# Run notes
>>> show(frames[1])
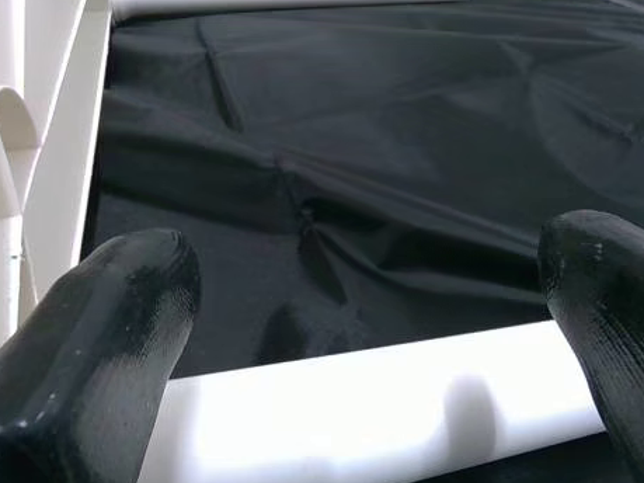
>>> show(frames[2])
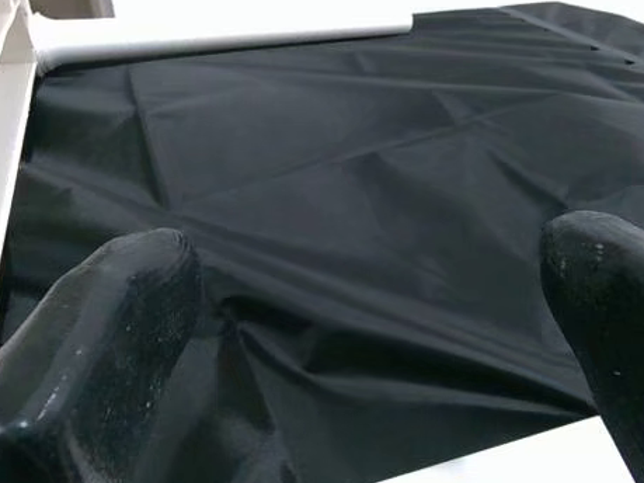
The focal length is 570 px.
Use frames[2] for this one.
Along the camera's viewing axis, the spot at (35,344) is 6 centimetres out.
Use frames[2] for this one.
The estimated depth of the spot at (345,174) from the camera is 35 centimetres.
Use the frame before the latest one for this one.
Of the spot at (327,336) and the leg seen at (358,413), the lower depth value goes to the leg seen at (358,413).
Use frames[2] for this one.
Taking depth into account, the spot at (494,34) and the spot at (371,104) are 27 centimetres apart.
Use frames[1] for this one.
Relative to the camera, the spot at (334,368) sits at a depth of 15 centimetres.
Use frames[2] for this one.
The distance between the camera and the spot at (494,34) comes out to 62 centimetres.
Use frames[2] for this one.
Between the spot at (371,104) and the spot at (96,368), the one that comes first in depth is the spot at (96,368).
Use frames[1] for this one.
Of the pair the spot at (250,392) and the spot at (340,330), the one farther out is the spot at (340,330).
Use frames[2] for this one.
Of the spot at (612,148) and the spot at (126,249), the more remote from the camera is the spot at (612,148).
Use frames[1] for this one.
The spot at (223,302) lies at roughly 22 centimetres from the camera.
